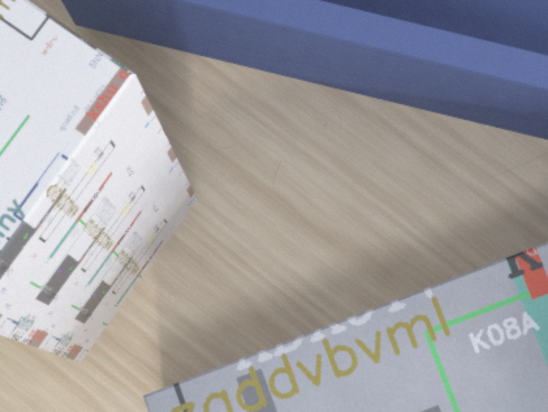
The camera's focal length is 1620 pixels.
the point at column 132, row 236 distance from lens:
51.6 centimetres
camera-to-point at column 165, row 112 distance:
59.2 centimetres
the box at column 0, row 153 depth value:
38.4 centimetres
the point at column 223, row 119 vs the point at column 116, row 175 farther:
the point at column 223, row 119
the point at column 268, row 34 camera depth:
53.6 centimetres
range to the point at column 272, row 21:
51.9 centimetres
